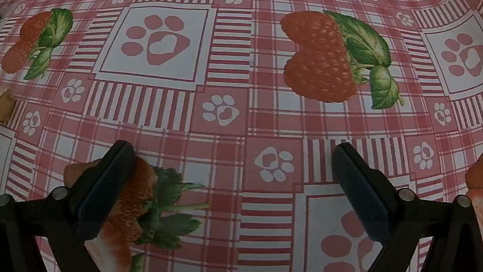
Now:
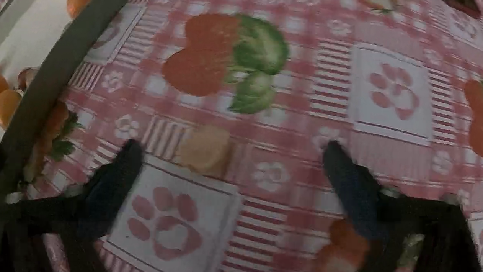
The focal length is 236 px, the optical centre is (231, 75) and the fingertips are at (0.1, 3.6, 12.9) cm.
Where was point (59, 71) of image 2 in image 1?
out of view
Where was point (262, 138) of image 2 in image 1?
[34, 94]
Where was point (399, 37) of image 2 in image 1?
out of view
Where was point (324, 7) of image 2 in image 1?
out of view
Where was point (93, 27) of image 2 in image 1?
out of view
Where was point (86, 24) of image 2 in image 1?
out of view
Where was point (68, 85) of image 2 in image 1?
out of view
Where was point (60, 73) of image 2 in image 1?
out of view
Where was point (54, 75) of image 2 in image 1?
out of view
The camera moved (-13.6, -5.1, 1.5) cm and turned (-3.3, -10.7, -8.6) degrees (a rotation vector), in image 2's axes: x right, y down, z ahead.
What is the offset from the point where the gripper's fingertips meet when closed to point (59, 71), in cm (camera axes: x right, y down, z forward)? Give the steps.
Match in image 1: out of view, so can't triangulate
Estimated depth ≈ 15.7 cm
Right of the camera ≈ -14.2 cm
Down from the camera ≈ -0.4 cm
Offset = (right, down, depth) − fingertips = (-14.2, -0.4, 15.7) − (0.1, 3.6, 12.9) = (-14.3, -4.0, 2.8) cm
Between the fingers? no
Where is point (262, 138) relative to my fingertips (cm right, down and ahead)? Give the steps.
Match in image 1: (34, 94)
Lens distortion: too large to triangulate
Estimated depth ≈ 13.6 cm
Right of the camera = (x − centre x) × depth ÷ focal length = (262 − 231) × 13.6 ÷ 236 = 1.8 cm
Down from the camera = (y − centre y) × depth ÷ focal length = (138 − 75) × 13.6 ÷ 236 = 3.6 cm
Offset = (right, down, depth) − fingertips = (1.8, 3.6, 13.6) − (0.1, 3.6, 12.9) = (1.7, 0.0, 0.7) cm
Between the fingers? maybe
